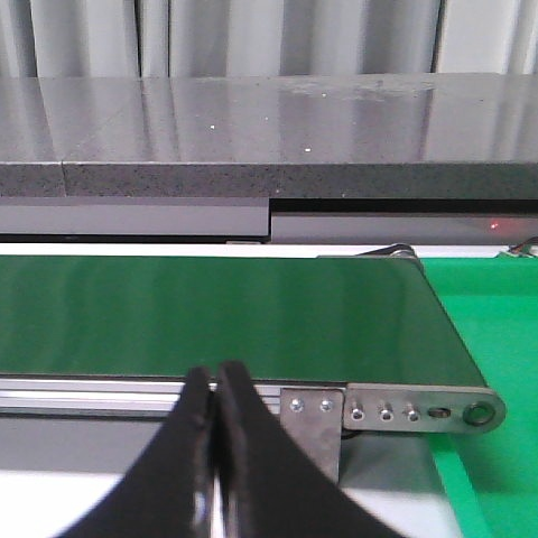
How much more forward travel do the fingers need to be level with the bolted metal bracket? (Unit: centimetres) -> 15.1 cm
I'm aiming for the bolted metal bracket: left or right from here? -> right
Should the gripper go up or down in the onboard camera view so it's aimed squarely at the bolted metal bracket? -> down
